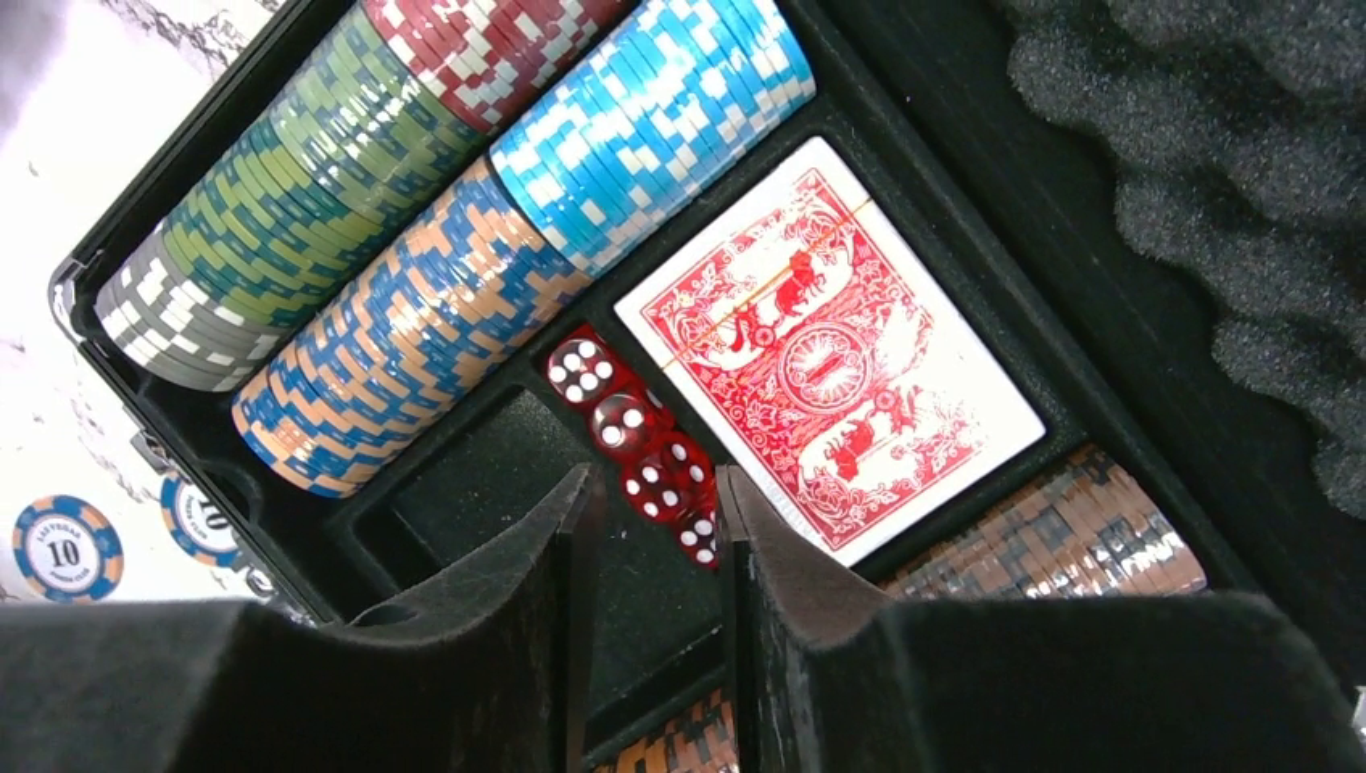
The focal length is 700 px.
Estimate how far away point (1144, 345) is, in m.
0.147
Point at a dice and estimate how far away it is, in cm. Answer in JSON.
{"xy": [585, 371], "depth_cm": 17.7}
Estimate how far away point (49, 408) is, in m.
0.233
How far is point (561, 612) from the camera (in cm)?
9.3
